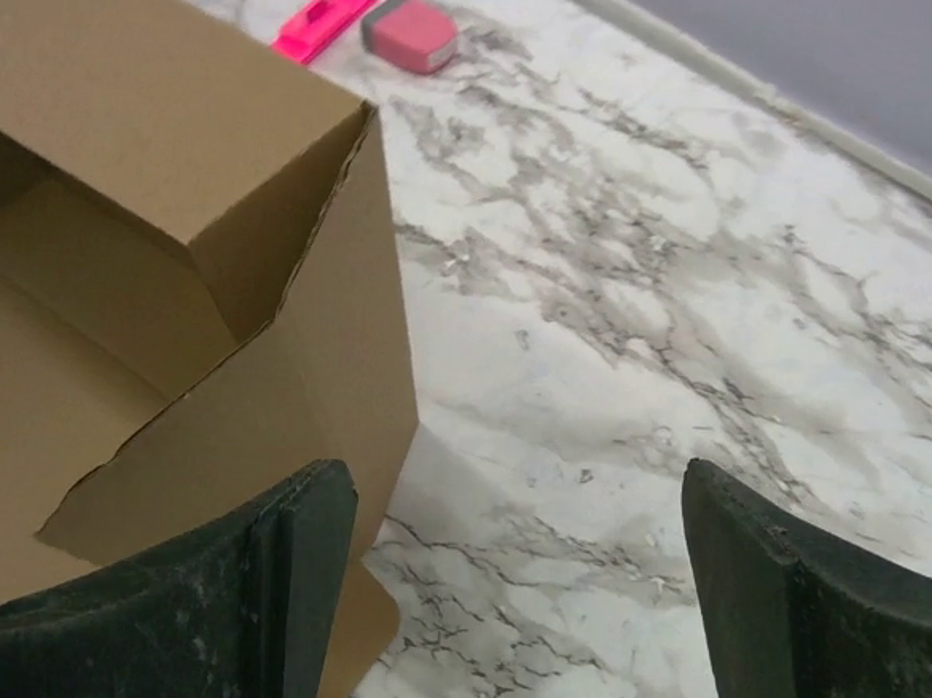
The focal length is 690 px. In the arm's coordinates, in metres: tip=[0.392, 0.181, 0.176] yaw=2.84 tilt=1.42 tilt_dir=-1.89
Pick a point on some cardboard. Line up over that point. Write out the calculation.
Cardboard: at (129, 351)
Going straight down, the gripper lands at: (487, 632)
Gap right in the image: about -0.175 m
Gap up in the image: about 0.125 m
Image right, in the arm's axes = (cos(yaw), sin(yaw)) = (cos(2.84), sin(2.84)) = (-0.955, 0.297)
Image up, in the arm's axes = (-sin(yaw), cos(yaw)) = (-0.297, -0.955)
Move = gap right * image right + gap up * image up = -0.175 * (-0.955, 0.297) + 0.125 * (-0.297, -0.955) = (0.130, -0.171) m
Goal = tip + move = (0.392, 0.181) + (0.130, -0.171) = (0.522, 0.010) m
Length of the move = sqrt(0.130^2 + (-0.171)^2) = 0.215 m
Lined up already (within 0.02 m)? 0.215 >= 0.02, so no
